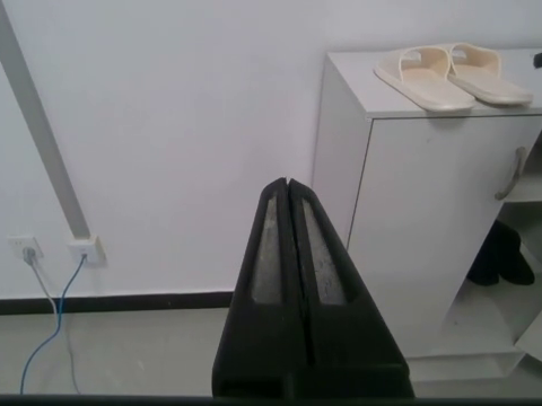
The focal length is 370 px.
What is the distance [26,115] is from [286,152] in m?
0.499

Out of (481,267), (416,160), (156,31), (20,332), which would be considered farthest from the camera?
(20,332)

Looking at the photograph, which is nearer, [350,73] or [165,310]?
[350,73]

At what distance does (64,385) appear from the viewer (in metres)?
0.863

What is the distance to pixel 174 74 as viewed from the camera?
2.183ft

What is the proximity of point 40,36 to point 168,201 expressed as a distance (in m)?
0.385

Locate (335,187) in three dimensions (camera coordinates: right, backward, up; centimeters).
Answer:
(10.7, -62.6, 2.6)

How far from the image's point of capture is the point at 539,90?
0.539m

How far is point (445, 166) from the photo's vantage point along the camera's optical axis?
519 mm

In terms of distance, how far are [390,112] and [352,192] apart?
130 millimetres

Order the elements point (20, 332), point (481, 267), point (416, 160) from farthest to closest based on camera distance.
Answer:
point (20, 332)
point (481, 267)
point (416, 160)

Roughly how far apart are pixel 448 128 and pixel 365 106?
116 mm

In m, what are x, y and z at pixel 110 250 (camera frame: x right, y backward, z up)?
(-0.395, -0.885, -0.117)

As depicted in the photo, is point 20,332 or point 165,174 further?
point 20,332

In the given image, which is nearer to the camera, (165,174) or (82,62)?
(82,62)

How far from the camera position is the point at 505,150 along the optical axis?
516 millimetres

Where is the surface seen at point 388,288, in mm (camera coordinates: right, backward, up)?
(213, -678, -155)

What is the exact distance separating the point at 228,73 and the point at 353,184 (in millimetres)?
321

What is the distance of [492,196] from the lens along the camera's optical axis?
1.856ft

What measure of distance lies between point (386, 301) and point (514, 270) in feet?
0.937

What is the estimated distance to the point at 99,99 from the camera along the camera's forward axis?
26.55 inches

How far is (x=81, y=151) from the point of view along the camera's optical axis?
2.384ft

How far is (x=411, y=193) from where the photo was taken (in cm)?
54.1
